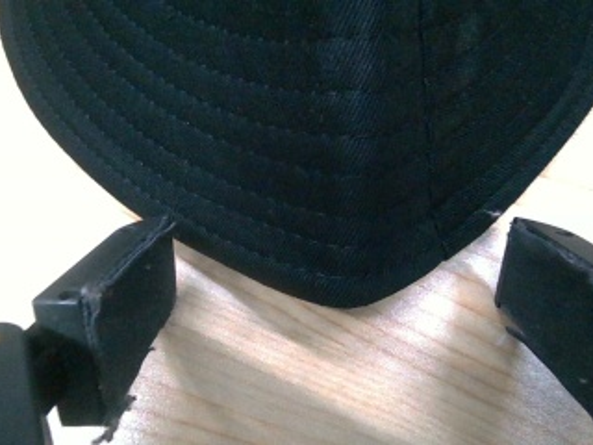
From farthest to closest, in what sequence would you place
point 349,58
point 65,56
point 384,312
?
point 65,56 → point 384,312 → point 349,58

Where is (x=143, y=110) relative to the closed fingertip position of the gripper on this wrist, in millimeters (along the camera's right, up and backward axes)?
(-52, 38, -2)

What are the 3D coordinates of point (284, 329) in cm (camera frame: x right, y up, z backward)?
(-0.3, -2.6, -9.9)

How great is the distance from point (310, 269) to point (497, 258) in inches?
2.04

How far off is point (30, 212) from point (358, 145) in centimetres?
9.5

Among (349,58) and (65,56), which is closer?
(349,58)

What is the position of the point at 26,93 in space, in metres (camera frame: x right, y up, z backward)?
(-0.091, 0.043, -0.134)

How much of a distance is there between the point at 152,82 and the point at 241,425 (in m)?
0.091

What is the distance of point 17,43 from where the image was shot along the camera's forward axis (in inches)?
5.64

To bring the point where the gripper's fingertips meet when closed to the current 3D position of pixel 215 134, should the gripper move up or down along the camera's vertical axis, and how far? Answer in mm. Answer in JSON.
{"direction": "up", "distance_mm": 29}

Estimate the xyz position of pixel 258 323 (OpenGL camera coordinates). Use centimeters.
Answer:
(-0.9, -2.5, -10.0)

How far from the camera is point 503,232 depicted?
11.1 cm

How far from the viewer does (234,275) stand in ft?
0.350

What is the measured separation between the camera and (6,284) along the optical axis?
0.342 ft

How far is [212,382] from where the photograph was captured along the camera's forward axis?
9.4 centimetres

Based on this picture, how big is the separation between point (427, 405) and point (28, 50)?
16.8cm

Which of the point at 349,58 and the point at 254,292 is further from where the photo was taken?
the point at 254,292

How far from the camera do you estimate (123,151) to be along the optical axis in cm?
11.8

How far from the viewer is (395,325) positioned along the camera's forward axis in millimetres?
99

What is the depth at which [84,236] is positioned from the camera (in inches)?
4.39

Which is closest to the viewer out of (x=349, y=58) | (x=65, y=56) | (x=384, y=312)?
(x=349, y=58)

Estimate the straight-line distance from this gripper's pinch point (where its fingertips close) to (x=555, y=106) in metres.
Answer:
0.086

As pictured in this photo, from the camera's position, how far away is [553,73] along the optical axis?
126mm

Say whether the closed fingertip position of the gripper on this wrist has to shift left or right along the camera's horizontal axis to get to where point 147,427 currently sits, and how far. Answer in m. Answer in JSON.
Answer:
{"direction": "left", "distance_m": 0.042}

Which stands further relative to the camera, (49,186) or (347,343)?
(49,186)

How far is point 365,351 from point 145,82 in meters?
0.093
